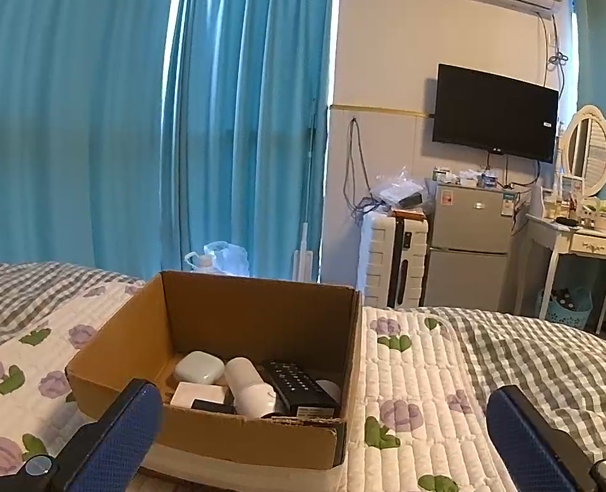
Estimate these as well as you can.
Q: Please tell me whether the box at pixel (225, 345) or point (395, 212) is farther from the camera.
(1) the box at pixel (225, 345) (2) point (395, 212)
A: (2) point (395, 212)
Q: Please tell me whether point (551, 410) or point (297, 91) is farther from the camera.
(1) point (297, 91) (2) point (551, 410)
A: (1) point (297, 91)
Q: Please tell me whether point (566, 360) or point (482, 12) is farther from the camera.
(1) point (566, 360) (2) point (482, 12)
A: (2) point (482, 12)
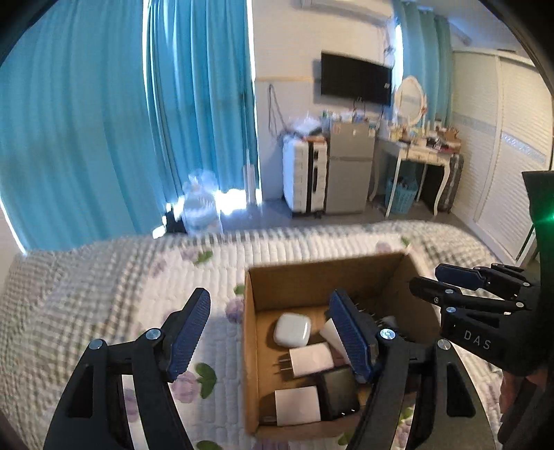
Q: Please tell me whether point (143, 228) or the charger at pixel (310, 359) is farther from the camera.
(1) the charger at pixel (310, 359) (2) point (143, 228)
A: (2) point (143, 228)
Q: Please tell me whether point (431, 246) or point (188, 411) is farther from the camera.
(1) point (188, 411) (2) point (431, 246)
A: (2) point (431, 246)
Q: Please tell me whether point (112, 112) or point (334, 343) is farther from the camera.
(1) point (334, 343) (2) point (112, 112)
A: (2) point (112, 112)
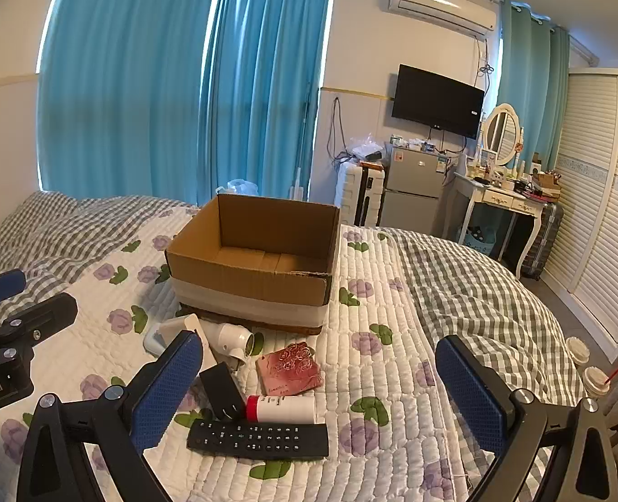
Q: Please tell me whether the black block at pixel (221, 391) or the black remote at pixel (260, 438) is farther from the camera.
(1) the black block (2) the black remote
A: (1) the black block
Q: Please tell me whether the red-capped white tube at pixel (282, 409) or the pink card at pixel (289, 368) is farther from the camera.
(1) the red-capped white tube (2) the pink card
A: (2) the pink card
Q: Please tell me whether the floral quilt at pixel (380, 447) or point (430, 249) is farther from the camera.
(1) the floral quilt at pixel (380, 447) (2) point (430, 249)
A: (2) point (430, 249)
